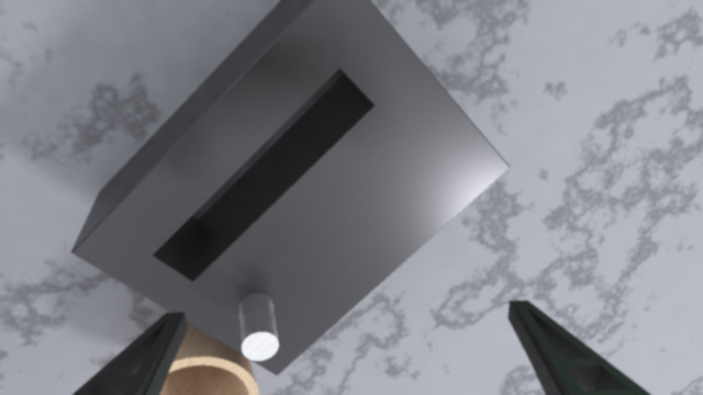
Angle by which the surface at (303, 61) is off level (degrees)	0 deg
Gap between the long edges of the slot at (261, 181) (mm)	18 mm
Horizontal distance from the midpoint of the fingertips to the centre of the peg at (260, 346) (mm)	47 mm
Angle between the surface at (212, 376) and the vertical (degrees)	10 deg
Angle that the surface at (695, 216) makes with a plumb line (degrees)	90 deg
